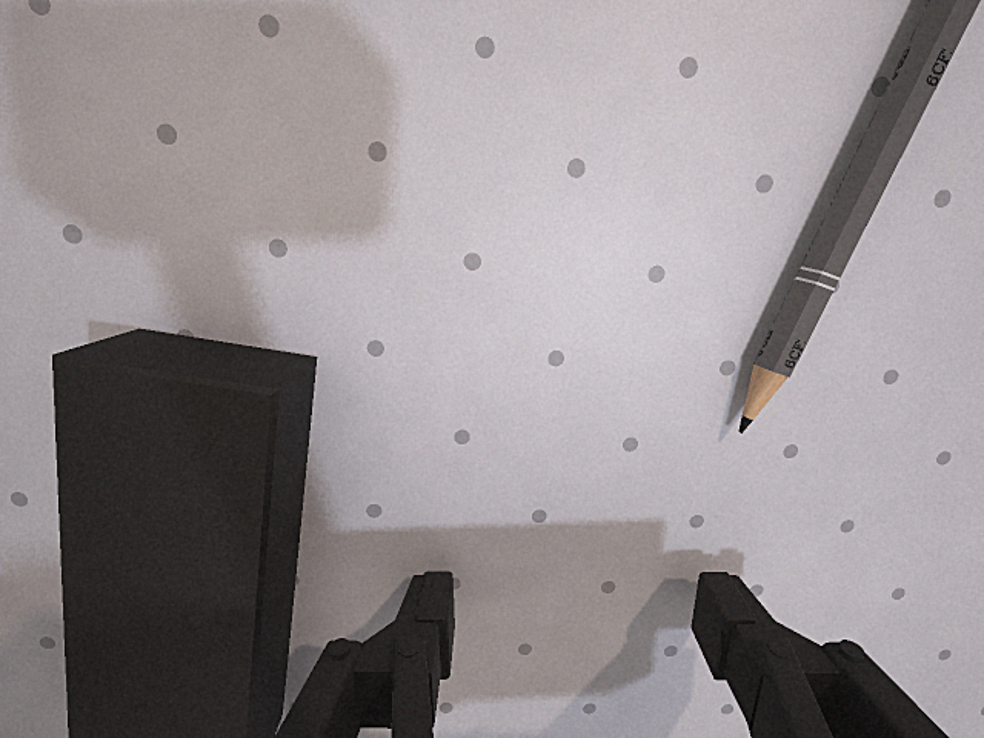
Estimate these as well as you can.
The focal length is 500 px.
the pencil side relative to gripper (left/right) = Right
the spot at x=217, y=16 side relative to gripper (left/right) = Left
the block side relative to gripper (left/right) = Left
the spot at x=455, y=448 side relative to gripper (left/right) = Left
